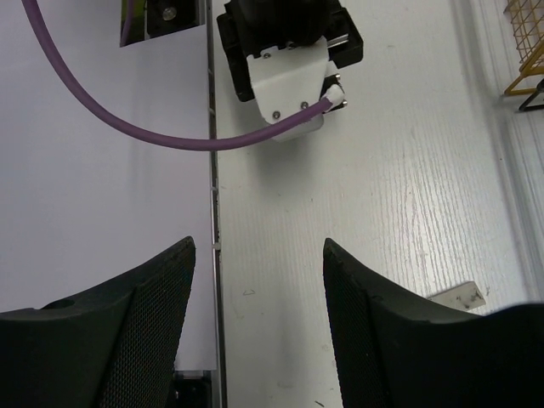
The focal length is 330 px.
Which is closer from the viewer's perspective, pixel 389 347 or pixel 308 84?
pixel 389 347

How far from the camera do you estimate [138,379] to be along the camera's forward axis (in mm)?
87

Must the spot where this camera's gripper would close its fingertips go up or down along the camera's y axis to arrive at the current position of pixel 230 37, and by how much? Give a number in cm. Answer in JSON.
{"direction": "up", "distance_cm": 16.8}

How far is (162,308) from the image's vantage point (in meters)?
0.106

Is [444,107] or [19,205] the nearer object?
[444,107]

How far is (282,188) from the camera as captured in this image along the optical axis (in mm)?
354

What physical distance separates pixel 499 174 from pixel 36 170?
544mm

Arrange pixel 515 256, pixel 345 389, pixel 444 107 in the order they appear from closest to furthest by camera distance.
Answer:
pixel 345 389, pixel 515 256, pixel 444 107

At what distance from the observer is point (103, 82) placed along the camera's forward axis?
44.3 centimetres

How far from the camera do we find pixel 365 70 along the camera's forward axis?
359 millimetres

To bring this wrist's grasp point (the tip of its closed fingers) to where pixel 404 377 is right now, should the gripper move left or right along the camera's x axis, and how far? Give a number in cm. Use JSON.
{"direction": "right", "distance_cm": 3.1}

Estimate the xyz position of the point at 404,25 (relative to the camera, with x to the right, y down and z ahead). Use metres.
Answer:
(0.144, -0.201, 0.359)

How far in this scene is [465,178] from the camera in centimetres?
31.3

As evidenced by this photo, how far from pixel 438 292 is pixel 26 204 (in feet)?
1.631

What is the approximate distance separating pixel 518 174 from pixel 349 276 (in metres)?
0.292

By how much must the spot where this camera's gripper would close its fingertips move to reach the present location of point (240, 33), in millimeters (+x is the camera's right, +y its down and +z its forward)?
(-19, -157, 116)

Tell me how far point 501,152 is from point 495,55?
103 millimetres

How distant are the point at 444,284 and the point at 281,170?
19.2 centimetres

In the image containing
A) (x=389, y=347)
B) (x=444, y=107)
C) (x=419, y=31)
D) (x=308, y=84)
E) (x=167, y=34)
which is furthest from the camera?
(x=167, y=34)

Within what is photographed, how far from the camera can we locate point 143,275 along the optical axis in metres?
0.099

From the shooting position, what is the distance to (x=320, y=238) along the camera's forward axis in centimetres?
33.4

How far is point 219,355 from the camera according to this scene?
334 millimetres

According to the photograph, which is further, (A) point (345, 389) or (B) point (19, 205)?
(B) point (19, 205)

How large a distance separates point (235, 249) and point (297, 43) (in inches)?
8.14

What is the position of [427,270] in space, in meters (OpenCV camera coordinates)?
(0.143, 0.057, 0.305)

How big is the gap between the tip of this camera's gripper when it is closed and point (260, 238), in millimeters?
200

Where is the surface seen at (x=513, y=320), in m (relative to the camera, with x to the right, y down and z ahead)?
(0.027, 0.013, 0.037)
